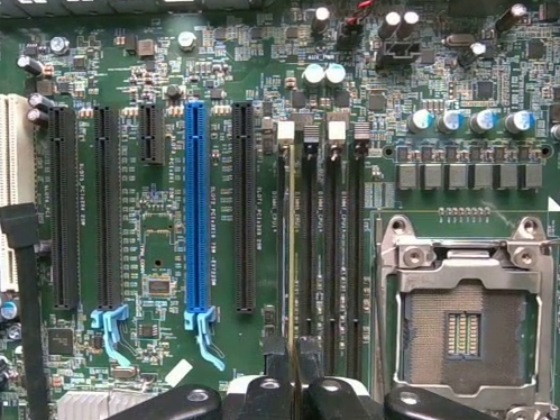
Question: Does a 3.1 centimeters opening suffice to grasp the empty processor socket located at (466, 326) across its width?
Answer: no

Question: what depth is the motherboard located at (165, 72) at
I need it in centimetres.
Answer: about 19.7 centimeters

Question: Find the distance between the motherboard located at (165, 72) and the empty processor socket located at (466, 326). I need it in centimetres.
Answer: about 17.3 centimeters

